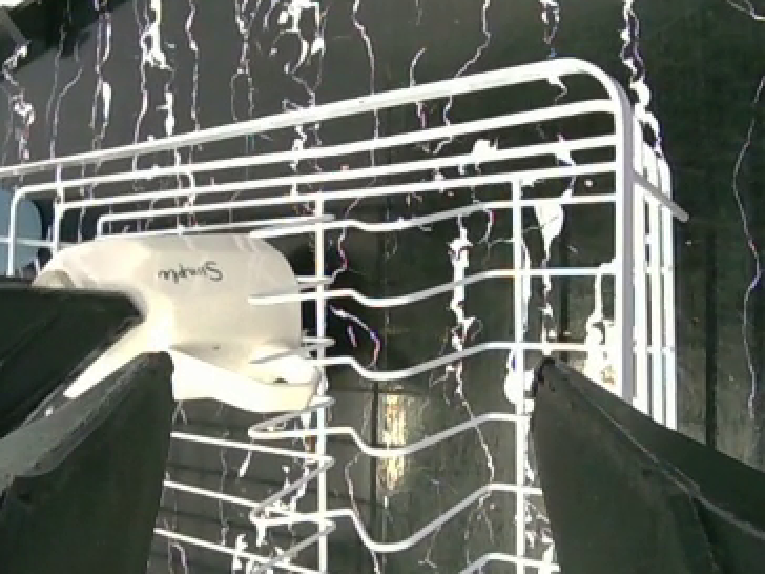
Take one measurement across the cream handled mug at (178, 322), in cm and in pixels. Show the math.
Physical span ≈ 7.5 cm
Edges: (178, 236), (178, 400)
Span in pixels = 400 - 236 = 164 px
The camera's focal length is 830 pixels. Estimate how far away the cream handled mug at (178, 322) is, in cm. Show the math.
Distance from the camera = focal length × physical span / span in pixels = 830 × 7.5 / 164 = 38.0 cm
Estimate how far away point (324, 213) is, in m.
0.445
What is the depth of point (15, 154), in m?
0.644
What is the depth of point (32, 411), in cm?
30.9
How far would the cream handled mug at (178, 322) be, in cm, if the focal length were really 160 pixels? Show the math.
Distance from the camera = focal length × physical span / span in pixels = 160 × 7.5 / 164 = 7.3 cm
